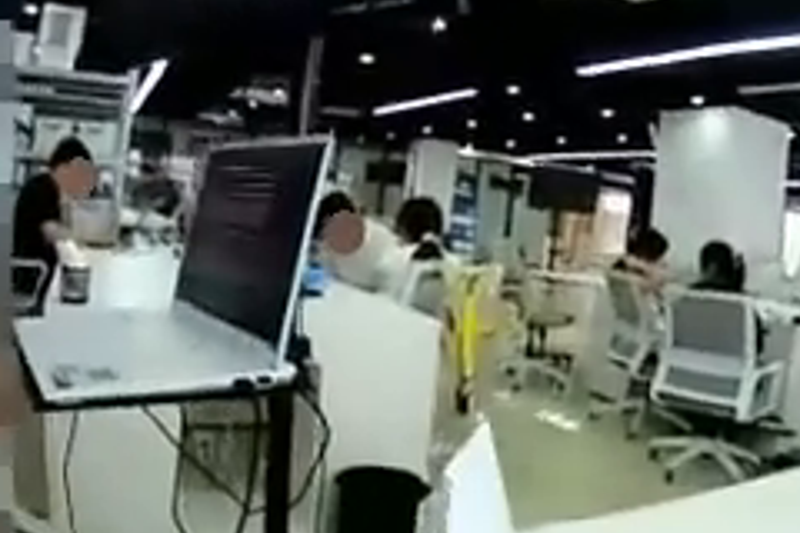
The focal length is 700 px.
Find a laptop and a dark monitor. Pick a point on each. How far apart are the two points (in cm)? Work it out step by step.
Laptop: at (218, 338), depth ≈ 78.6 cm
Dark monitor: at (255, 211), depth ≈ 80.4 cm
Difference in the image plane ≈ 15.3 cm
Depth difference = 80.4 − 78.6 = 1.8 cm
Total distance = √(difference in the image plane² + depth difference²) = √(15.3² + 1.8²) = 15.4 cm
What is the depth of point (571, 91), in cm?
535.0
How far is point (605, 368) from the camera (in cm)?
425.4
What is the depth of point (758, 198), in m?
5.427
